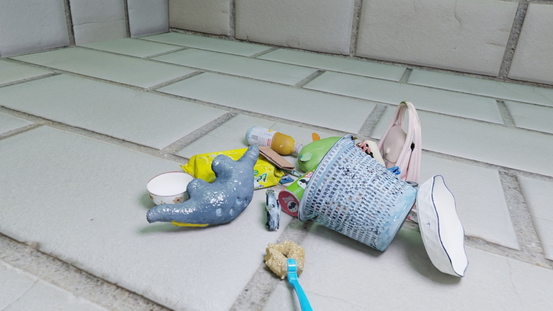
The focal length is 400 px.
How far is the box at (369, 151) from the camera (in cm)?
105.1
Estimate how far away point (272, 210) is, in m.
0.909
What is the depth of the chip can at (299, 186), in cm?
101.1
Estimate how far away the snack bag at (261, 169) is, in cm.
107.8
